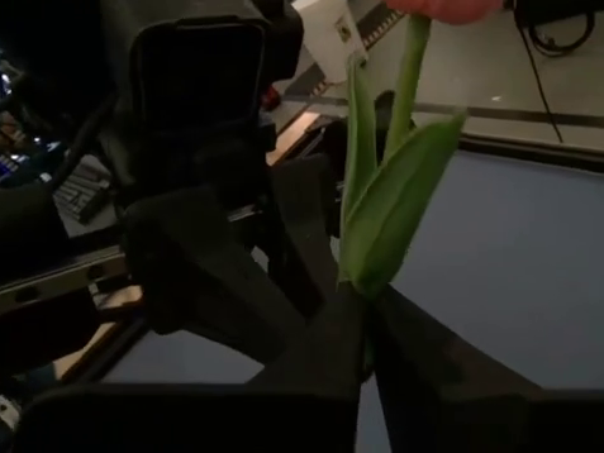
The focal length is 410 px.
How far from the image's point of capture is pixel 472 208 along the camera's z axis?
21.07 inches

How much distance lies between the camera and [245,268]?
13.8 cm

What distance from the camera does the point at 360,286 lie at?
0.098 metres

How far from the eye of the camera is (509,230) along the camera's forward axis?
48.0 centimetres

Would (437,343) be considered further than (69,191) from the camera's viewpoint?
No

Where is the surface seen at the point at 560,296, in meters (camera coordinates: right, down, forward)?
(0.261, 0.071, 0.398)

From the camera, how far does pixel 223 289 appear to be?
0.134 meters

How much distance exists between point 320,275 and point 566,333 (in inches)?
13.65

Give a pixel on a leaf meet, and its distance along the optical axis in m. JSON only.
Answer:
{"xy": [361, 284], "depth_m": 0.097}

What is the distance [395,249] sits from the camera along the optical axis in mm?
95

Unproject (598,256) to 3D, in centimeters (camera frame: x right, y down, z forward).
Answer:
(30.6, 3.1, 40.3)

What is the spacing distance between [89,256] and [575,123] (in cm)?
199.8

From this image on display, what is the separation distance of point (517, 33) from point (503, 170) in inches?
90.90

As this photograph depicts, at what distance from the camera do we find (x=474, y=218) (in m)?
0.523

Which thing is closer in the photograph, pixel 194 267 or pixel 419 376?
pixel 419 376

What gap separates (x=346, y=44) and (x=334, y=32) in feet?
0.469

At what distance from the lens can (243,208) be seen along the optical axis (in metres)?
0.176

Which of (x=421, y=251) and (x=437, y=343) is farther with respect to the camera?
(x=421, y=251)
